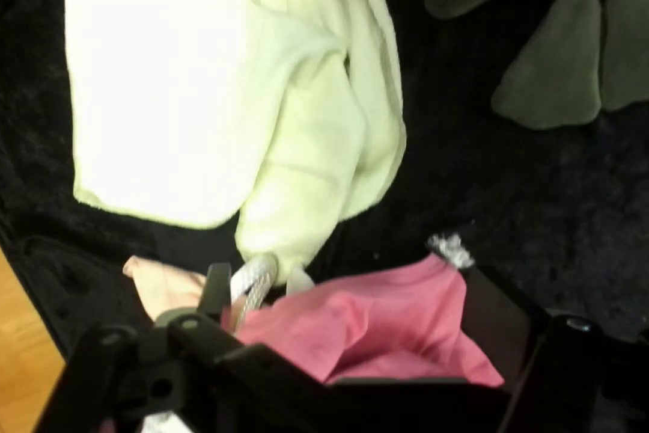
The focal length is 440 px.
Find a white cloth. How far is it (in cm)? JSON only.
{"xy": [237, 92], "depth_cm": 30.4}
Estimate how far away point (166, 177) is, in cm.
33.9
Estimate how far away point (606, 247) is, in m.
0.31
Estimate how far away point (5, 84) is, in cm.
36.8
